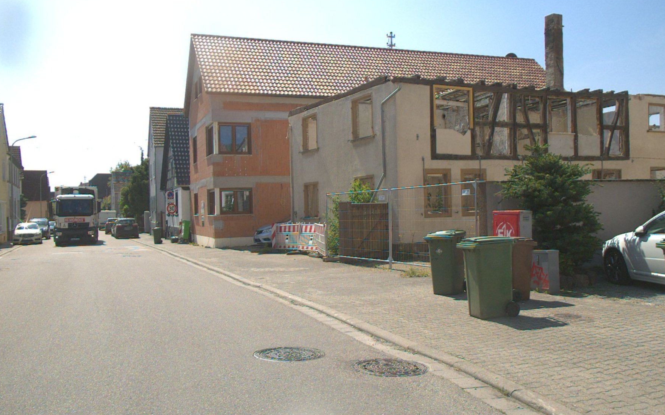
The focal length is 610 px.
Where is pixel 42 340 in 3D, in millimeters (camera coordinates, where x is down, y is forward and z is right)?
(1542, 7401, -3530)

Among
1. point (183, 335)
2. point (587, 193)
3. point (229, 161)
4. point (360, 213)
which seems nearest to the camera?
point (183, 335)

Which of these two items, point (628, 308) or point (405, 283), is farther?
point (405, 283)

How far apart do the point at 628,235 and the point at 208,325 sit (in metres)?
7.73

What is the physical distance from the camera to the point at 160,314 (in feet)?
30.3

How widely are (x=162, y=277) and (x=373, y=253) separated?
6.42m

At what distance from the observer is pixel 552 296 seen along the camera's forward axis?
9.85 metres

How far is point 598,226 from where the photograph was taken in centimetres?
1141

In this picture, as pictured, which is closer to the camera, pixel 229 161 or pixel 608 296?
pixel 608 296

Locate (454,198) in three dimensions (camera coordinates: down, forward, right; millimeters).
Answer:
(-289, 19440, 3890)

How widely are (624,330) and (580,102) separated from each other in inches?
741

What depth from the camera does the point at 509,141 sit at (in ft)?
68.4

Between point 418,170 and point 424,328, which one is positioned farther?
point 418,170

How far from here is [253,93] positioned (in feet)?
95.3

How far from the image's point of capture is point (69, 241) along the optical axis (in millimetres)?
37522

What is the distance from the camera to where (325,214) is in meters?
22.9

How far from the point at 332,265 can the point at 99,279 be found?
622 centimetres

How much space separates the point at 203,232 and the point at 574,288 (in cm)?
2404

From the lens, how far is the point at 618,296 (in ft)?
31.7

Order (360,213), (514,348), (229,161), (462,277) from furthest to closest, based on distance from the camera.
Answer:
1. (229,161)
2. (360,213)
3. (462,277)
4. (514,348)

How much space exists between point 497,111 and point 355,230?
6.40 meters

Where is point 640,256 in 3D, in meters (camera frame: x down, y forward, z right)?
(0.83, 10.73, 5.41)

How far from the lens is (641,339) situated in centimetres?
666
